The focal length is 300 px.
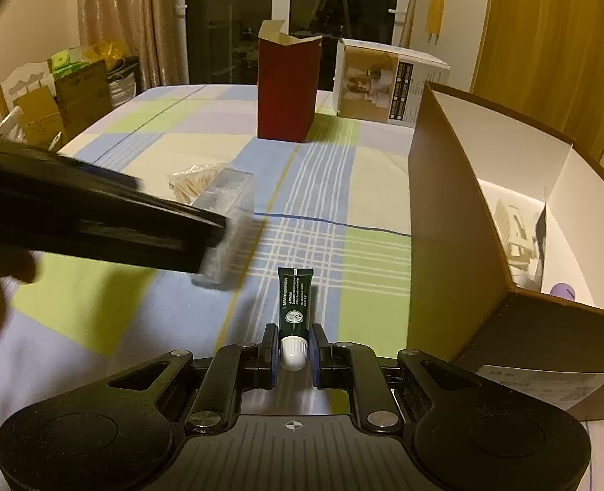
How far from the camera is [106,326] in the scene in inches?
7.16

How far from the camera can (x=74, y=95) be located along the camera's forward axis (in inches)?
32.60

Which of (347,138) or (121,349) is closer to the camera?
(121,349)

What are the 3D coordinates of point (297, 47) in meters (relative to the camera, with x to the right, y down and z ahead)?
(-0.004, -0.241, 0.313)

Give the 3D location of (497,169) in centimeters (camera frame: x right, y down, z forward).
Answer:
(27.5, -11.0, 35.5)

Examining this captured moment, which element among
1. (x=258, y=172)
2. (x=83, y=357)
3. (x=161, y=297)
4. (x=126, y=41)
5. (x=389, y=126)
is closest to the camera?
(x=83, y=357)

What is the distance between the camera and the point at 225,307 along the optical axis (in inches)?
8.15

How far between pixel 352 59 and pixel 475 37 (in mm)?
376

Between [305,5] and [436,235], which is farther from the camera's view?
[305,5]

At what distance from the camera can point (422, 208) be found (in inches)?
9.68

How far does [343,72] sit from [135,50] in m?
1.43

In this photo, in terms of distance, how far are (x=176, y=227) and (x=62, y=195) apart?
0.155 feet

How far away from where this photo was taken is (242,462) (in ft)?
0.14

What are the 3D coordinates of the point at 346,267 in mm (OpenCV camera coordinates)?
(36, 17, 244)

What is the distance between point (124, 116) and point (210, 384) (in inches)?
24.21

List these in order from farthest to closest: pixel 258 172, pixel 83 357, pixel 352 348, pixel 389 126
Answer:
pixel 389 126 → pixel 258 172 → pixel 83 357 → pixel 352 348

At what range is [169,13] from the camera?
1.17m

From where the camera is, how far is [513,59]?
46.3 centimetres

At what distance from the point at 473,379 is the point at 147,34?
175.8cm

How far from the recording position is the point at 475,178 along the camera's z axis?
0.13 meters

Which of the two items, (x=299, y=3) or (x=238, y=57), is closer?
(x=299, y=3)

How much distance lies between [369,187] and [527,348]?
0.27 metres

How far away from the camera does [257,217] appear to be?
282mm
